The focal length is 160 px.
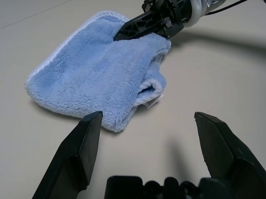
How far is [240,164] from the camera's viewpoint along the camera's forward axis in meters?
0.071

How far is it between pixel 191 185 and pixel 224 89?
198 millimetres

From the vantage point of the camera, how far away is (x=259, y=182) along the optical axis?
0.064 m

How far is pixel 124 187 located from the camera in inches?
2.43

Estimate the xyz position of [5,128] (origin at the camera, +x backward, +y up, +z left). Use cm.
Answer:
(-17.9, -3.0, 13.9)

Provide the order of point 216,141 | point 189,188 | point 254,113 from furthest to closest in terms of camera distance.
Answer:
1. point 254,113
2. point 216,141
3. point 189,188

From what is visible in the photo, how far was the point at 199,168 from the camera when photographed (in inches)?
5.86

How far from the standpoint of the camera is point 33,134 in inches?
6.86

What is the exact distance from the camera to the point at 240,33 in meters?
0.357

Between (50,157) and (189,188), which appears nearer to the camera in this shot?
(189,188)

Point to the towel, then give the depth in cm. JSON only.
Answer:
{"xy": [99, 79], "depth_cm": 19.4}

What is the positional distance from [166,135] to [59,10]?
48.4 centimetres

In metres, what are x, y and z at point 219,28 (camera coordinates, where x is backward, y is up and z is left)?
(-0.374, 0.168, -0.200)

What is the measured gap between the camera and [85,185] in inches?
3.34

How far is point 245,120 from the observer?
188 millimetres

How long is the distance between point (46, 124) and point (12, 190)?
0.067 metres

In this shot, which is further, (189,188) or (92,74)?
(92,74)

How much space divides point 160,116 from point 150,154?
1.95 inches
